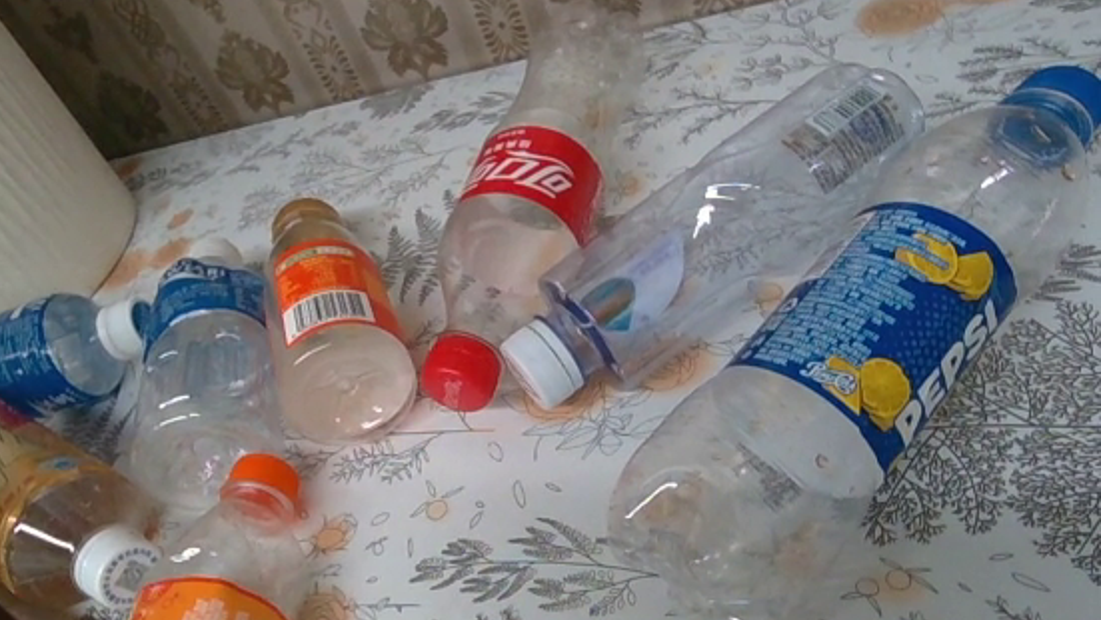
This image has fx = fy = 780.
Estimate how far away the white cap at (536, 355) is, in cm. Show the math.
True size ≈ 3.2 cm
Edge pixels: (517, 330), (568, 397)
Size in pixels = √((568 − 517)² + (397 − 330)²) = 84 px
Depth = focal length × true size / size in pixels = 780 × 3.2 / 84 = 29.7 cm
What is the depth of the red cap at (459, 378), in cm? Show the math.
True size ≈ 3.0 cm
Edge pixels: (449, 408), (474, 336)
Size in pixels = √((474 − 449)² + (408 − 336)²) = 76 px
Depth = focal length × true size / size in pixels = 780 × 3.0 / 76 = 30.8 cm
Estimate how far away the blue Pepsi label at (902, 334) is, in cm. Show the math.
True size ≈ 5.0 cm
Edge pixels: (821, 274), (959, 376)
Size in pixels = √((959 − 821)² + (376 − 274)²) = 172 px
Depth = focal length × true size / size in pixels = 780 × 5.0 / 172 = 22.7 cm
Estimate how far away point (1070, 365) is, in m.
0.253
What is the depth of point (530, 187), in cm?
32.6
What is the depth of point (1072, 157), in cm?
24.3
